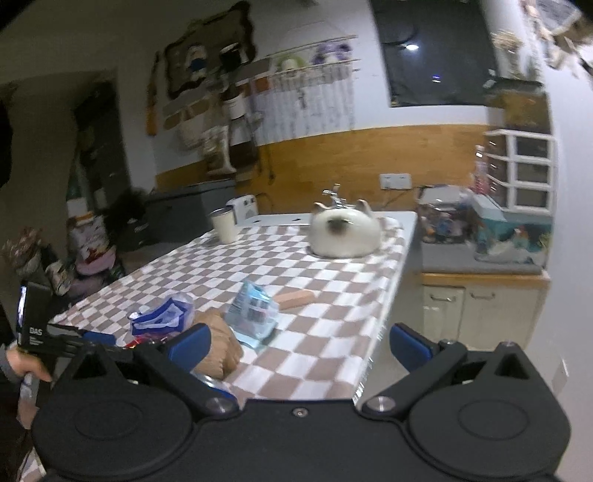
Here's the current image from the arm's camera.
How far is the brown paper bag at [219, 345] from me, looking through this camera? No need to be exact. 306 mm from the camera.
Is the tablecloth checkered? Yes, it has a checkered pattern.
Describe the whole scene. A table with a brown and white checkered cloth holds several packets, a pale cup and a rounded white object with ears. Behind it are a wood-panelled wall with hanging decorations and a dark window, with a cabinet and clear containers to the right. Black gripper parts with blue tips fill the foreground, and a hand holding a dark device is at the left.
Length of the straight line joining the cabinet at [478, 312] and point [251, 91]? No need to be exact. Looks like 1776 mm.
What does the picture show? A room with a table under a checkered cloth, holding packets, a cup and a white animal-shaped object, seen past black gripper parts.
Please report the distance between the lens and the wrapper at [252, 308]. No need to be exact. It's roughly 379 mm from the lens.
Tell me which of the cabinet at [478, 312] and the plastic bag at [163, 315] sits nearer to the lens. the plastic bag
